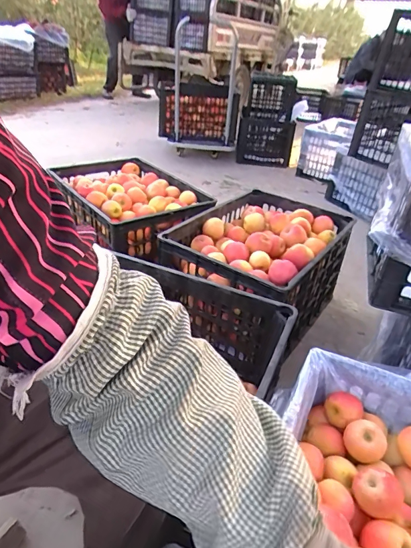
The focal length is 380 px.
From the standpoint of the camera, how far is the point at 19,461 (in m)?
0.335

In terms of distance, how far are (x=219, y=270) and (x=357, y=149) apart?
1146 millimetres

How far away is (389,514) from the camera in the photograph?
0.457 m

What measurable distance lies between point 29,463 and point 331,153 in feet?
6.708

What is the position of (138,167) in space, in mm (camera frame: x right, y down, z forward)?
(-244, -384, 1379)

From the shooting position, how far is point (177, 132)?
89.57 inches

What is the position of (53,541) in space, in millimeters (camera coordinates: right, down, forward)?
(-240, 423, 602)

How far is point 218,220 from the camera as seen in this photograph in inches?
40.90

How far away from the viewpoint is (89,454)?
0.960 feet

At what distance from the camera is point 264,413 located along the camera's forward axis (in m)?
0.311

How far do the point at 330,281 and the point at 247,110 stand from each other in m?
1.611

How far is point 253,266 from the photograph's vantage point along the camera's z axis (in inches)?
35.16

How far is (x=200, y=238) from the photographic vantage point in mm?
999

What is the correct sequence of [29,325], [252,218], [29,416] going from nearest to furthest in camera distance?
1. [29,325]
2. [29,416]
3. [252,218]

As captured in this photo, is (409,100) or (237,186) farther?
(237,186)

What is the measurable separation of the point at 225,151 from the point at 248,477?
7.481 feet

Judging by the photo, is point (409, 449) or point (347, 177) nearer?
point (409, 449)

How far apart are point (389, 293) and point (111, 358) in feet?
1.931

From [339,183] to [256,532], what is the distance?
187.2cm

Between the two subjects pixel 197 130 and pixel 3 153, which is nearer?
pixel 3 153

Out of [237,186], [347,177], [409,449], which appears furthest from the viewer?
[237,186]

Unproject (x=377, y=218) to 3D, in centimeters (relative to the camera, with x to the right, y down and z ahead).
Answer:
(31.5, -10.2, 69.5)

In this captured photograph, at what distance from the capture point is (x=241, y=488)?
259 millimetres
